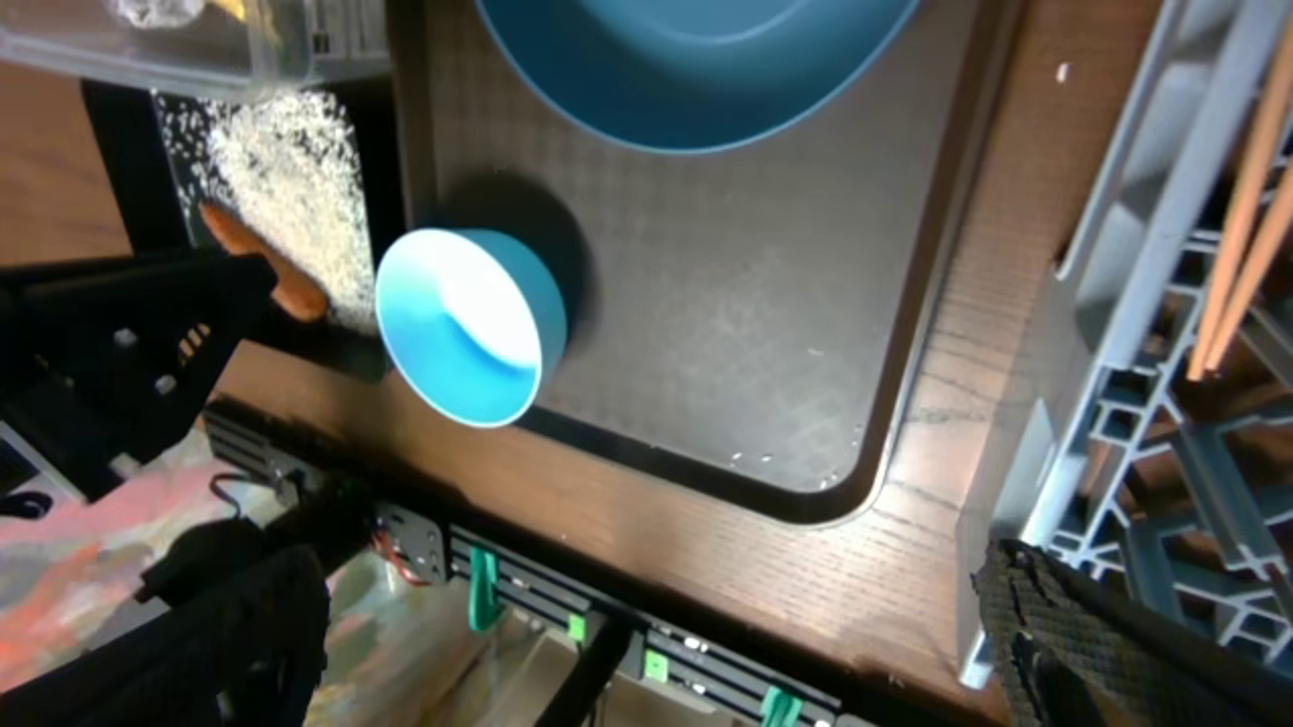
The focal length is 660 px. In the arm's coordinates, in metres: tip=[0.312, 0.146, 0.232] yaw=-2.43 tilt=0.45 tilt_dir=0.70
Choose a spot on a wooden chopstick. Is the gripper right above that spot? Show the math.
Wooden chopstick: at (1255, 164)
Where the gripper would land: (877, 239)
Offset right in the picture ≈ 0.114 m
Offset up in the picture ≈ 0.044 m
Picture right, in the arm's axes = (cos(yaw), sin(yaw)) = (cos(-2.43), sin(-2.43)) = (-0.757, -0.653)
Picture up, in the arm's axes = (-sin(yaw), cos(yaw)) = (0.653, -0.757)
Move = offset right × picture right + offset up × picture up = 0.114 × (-0.757, -0.653) + 0.044 × (0.653, -0.757) = (-0.058, -0.108) m
Goal = tip + move = (0.312, 0.146) + (-0.058, -0.108) = (0.254, 0.038) m
Length of the move = √((-0.058)² + (-0.108)²) = 0.123 m
Lined up (within 0.02 m)? 0.123 ≥ 0.02, so no
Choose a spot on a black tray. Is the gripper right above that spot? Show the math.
Black tray: at (748, 261)
Where the gripper would land: (877, 239)
Offset right in the picture ≈ -0.059 m
Offset up in the picture ≈ -0.018 m
Picture right, in the arm's axes = (cos(yaw), sin(yaw)) = (cos(-2.43), sin(-2.43)) = (-0.757, -0.653)
Picture up, in the arm's axes = (-sin(yaw), cos(yaw)) = (0.653, -0.757)
Move = offset right × picture right + offset up × picture up = -0.059 × (-0.757, -0.653) + (-0.018) × (0.653, -0.757) = (0.033, 0.052) m
Goal = tip + move = (0.312, 0.146) + (0.033, 0.052) = (0.345, 0.198) m
Length of the move = √(0.033² + 0.052²) = 0.062 m
Lined up (within 0.02 m)? 0.062 ≥ 0.02, so no
